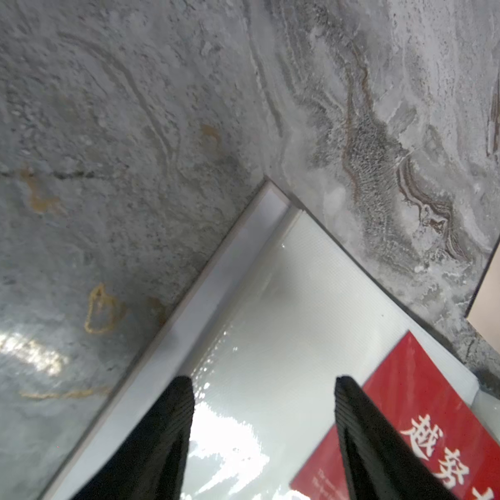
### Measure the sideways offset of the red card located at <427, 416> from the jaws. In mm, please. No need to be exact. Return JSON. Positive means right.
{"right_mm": 87}

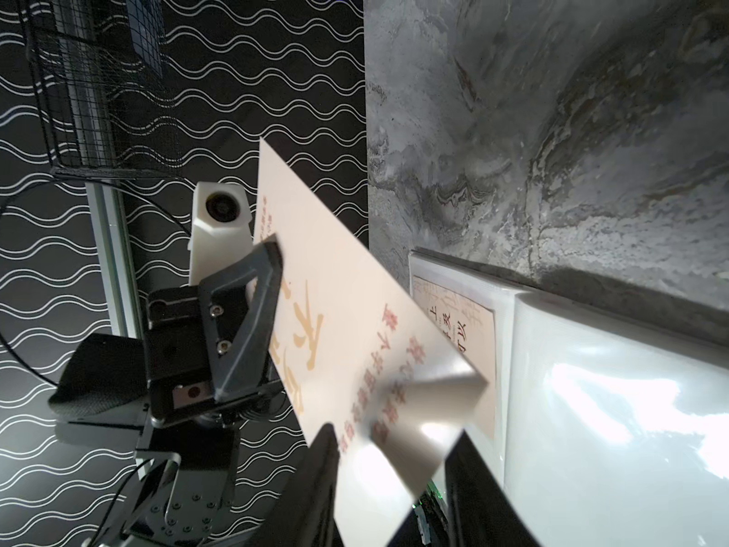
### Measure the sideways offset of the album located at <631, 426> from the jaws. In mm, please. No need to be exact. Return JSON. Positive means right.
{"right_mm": 99}

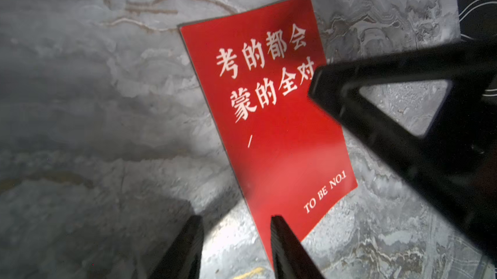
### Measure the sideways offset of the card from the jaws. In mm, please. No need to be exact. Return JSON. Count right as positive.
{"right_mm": 25}

